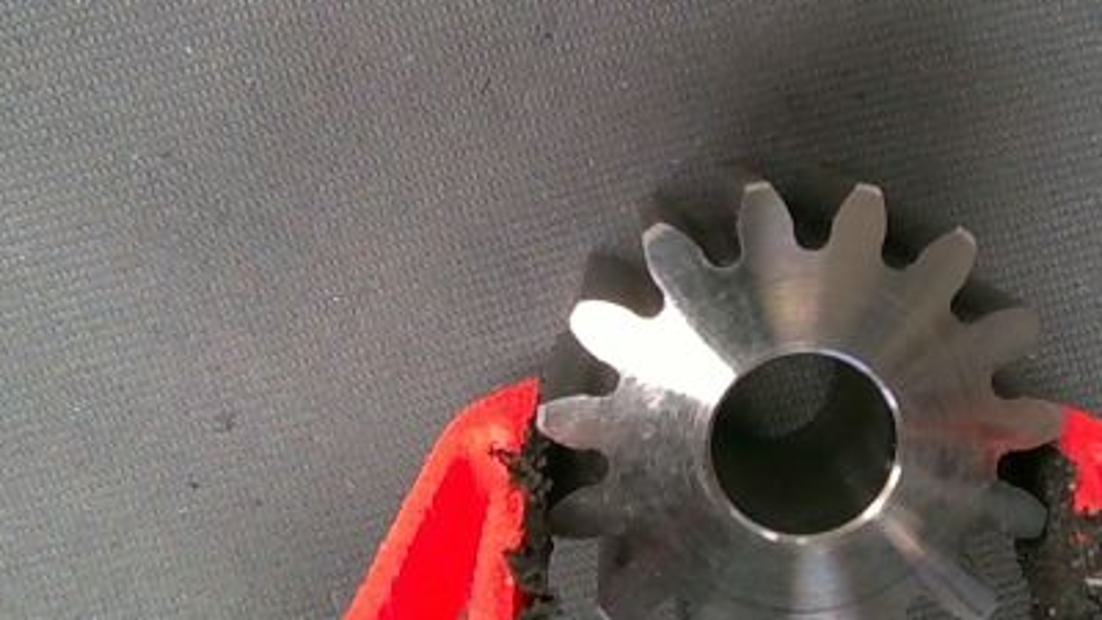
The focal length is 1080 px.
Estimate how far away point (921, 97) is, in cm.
10.8
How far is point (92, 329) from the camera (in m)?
0.10
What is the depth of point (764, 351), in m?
0.08
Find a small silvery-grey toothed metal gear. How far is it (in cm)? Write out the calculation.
Pixel: (794, 535)
Endpoints: (577, 394), (994, 473)
Size in the image = √((994 − 577)² + (473 − 394)²) = 424 px
True size ≈ 3.4 cm
Distance = focal length × true size / size in the image = 1080 × 3.4 / 424 = 8.7 cm
